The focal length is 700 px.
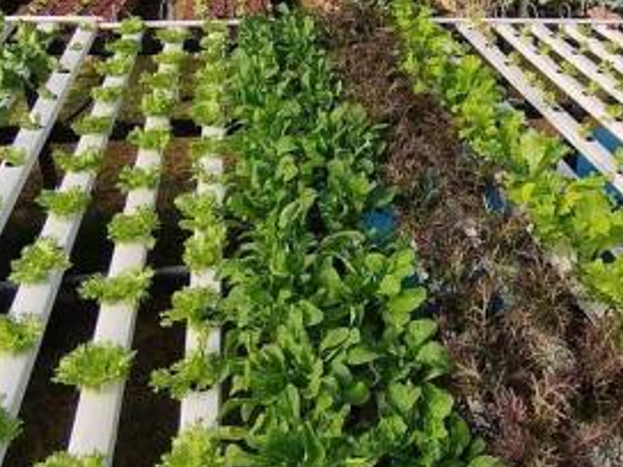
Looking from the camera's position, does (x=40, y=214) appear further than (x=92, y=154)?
Yes

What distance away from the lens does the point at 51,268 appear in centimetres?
250

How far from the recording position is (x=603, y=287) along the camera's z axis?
1989 millimetres

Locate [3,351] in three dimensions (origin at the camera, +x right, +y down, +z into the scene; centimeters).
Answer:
(-85, 32, 216)

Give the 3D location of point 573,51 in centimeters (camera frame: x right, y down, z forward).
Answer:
(163, -113, 412)

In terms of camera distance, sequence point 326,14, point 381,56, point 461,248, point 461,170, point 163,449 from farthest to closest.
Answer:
point 326,14
point 381,56
point 163,449
point 461,170
point 461,248

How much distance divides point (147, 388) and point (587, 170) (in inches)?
92.8

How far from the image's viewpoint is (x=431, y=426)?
1714 mm

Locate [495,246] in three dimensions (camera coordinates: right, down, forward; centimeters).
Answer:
(62, 4, 228)

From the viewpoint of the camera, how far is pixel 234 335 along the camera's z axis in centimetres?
219

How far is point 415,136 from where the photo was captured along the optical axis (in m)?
3.08

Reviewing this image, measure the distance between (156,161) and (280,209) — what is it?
82 cm

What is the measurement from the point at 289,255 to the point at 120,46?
2.57m

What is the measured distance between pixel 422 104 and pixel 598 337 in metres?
1.87

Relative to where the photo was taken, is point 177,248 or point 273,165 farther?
point 177,248

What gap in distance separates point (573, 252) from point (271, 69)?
1.97 metres

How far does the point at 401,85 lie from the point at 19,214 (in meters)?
2.83

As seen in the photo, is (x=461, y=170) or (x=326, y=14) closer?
(x=461, y=170)

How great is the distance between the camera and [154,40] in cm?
476

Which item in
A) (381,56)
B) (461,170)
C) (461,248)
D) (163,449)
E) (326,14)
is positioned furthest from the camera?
(326,14)

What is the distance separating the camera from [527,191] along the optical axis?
239 centimetres

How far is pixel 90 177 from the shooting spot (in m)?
3.08

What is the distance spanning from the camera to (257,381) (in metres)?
1.91
